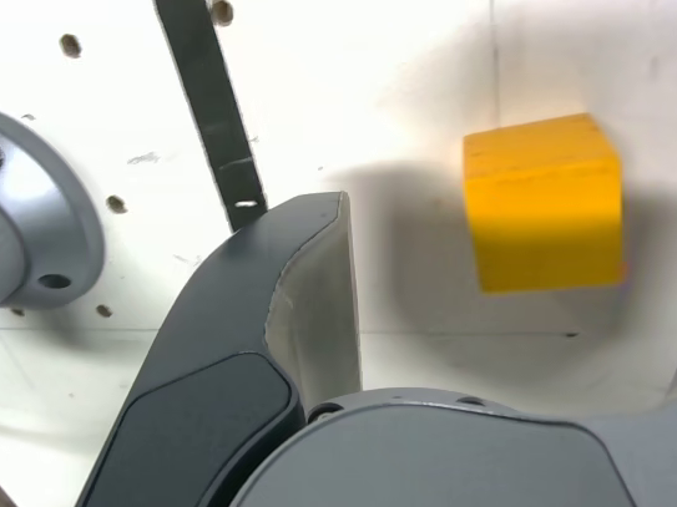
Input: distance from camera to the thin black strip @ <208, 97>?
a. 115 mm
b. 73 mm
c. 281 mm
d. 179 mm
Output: d
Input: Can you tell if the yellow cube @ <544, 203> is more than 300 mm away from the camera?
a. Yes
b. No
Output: b
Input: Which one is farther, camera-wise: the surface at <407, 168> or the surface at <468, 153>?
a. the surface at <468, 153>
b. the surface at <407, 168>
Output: b
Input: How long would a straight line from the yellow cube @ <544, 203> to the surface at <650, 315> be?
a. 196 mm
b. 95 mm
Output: b
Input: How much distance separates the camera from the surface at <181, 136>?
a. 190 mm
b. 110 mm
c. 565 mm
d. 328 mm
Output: a
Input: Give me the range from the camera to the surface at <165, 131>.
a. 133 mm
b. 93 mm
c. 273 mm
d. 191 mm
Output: d
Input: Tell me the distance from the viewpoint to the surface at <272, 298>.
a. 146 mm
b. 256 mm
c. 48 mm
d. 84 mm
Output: d
